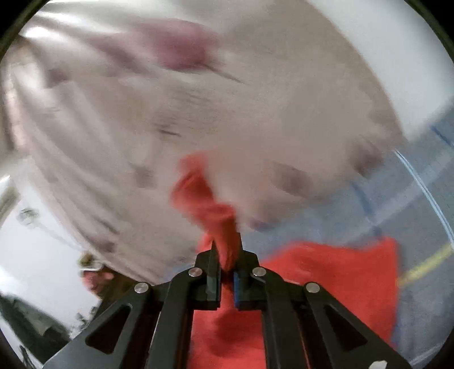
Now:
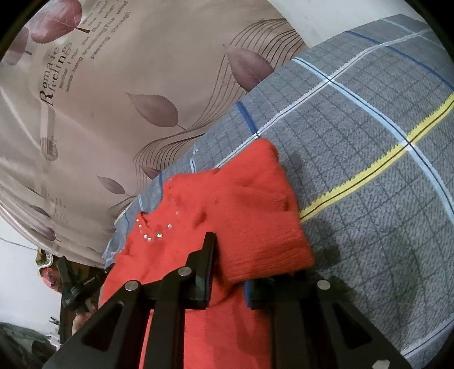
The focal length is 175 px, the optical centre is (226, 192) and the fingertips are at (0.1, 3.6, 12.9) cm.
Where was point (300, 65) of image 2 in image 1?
[405, 165]
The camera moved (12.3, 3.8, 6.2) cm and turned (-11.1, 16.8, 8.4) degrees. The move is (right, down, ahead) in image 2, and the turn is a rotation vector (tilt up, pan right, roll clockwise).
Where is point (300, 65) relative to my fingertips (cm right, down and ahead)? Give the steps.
Match in image 1: (405, 165)
Lens distortion: too large to triangulate
Depth ≈ 15.9 cm
Right of the camera ≈ 9.2 cm
Down from the camera ≈ -15.8 cm
Offset = (right, down, depth) − fingertips = (9.2, -15.8, 15.9) − (0.1, 3.6, 12.9) = (9.1, -19.4, 3.0) cm
Is that point where the fingertips would close? no
